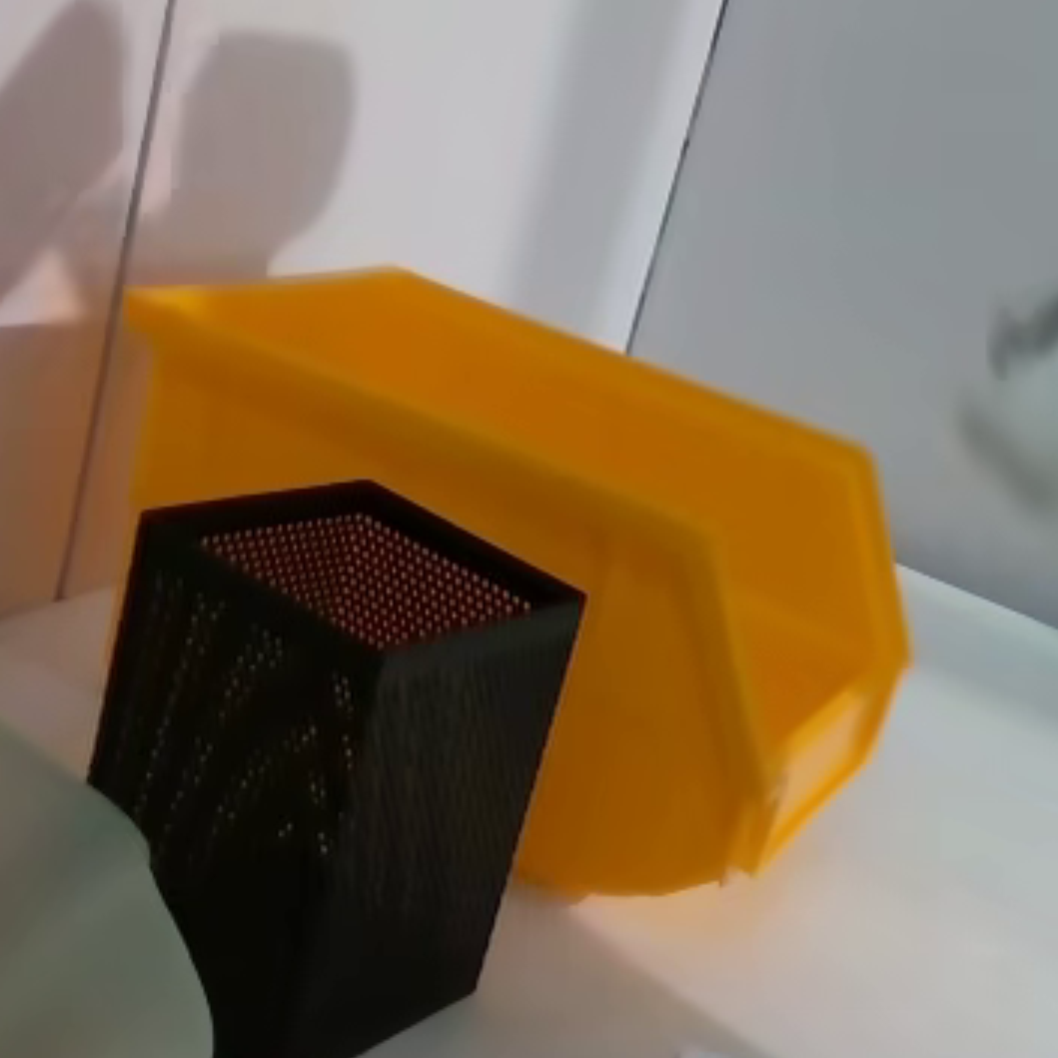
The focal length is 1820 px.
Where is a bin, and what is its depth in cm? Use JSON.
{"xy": [298, 361], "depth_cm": 48.4}
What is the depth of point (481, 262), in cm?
76.2
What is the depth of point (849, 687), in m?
0.56
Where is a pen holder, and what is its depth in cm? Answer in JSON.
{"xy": [337, 666], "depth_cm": 36.7}
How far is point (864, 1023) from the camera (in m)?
0.50
